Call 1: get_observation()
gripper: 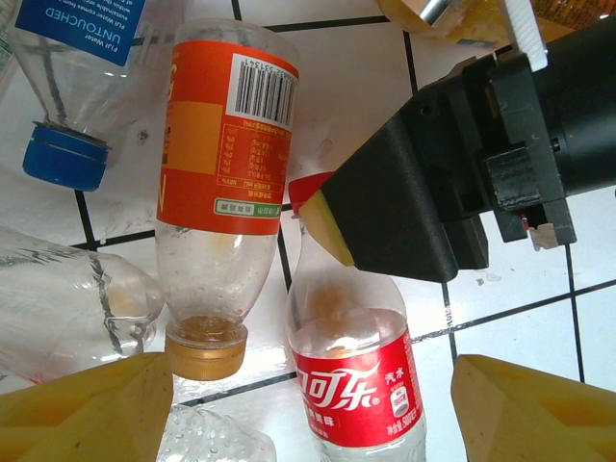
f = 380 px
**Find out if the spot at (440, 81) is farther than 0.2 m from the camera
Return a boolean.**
False

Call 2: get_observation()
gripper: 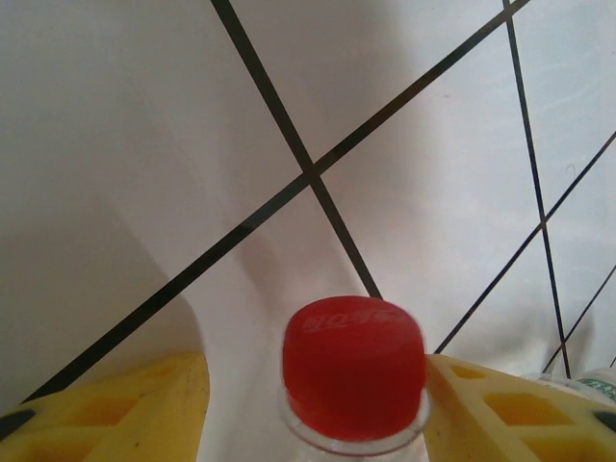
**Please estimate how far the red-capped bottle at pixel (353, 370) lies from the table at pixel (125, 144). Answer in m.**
Roughly 0.064 m

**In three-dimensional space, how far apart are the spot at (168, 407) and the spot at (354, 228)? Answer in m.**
Roughly 0.072 m

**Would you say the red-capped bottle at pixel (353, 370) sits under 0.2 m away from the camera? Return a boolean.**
True

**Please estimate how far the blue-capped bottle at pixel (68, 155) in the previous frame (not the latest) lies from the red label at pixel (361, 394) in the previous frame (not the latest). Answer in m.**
Roughly 0.165 m

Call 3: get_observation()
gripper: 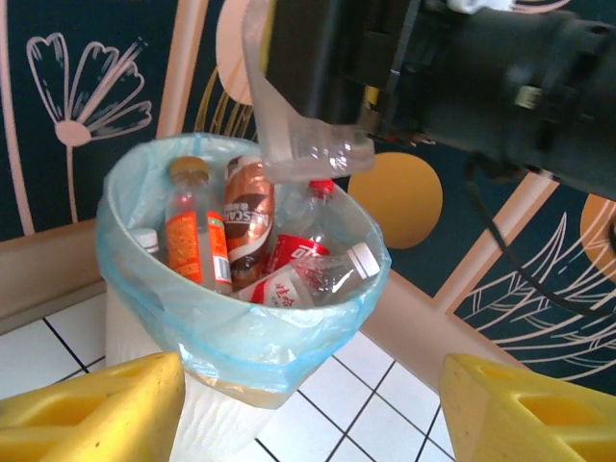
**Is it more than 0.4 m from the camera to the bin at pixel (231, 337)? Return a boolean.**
False

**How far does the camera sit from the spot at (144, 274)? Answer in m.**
Roughly 0.264 m

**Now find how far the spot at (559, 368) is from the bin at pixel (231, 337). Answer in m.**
Roughly 0.592 m

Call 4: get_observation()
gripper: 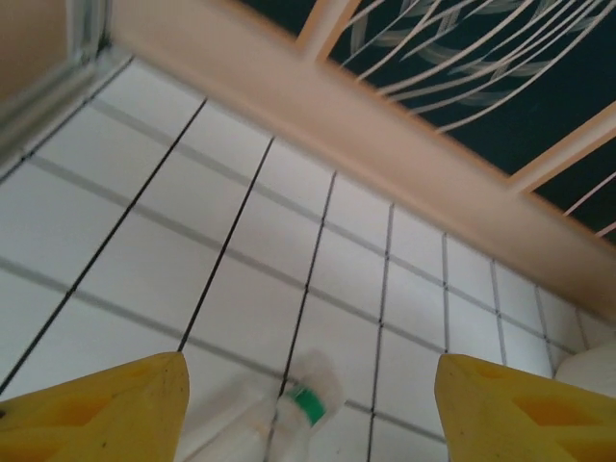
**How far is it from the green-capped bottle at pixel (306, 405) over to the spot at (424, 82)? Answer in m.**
Roughly 0.390 m

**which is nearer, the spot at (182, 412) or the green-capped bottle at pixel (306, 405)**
The spot at (182, 412)

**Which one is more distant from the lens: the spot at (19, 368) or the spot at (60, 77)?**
The spot at (60, 77)

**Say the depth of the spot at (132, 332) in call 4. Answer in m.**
Roughly 0.316 m

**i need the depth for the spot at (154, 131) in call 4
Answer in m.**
Roughly 0.432 m

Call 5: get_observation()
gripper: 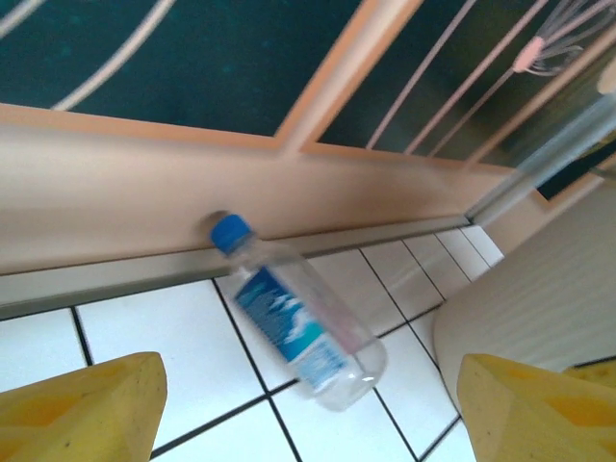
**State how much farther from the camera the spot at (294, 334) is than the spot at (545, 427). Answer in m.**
Roughly 0.196 m

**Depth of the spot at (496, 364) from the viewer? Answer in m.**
Roughly 0.082 m

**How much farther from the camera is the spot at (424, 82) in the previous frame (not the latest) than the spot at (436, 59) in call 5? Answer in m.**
0.178 m

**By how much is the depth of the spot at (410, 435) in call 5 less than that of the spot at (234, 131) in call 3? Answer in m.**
0.348 m

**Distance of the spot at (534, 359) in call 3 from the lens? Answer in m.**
Roughly 0.623 m

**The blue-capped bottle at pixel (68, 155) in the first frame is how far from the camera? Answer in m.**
Roughly 0.159 m

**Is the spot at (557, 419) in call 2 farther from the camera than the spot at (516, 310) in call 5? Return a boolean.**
False

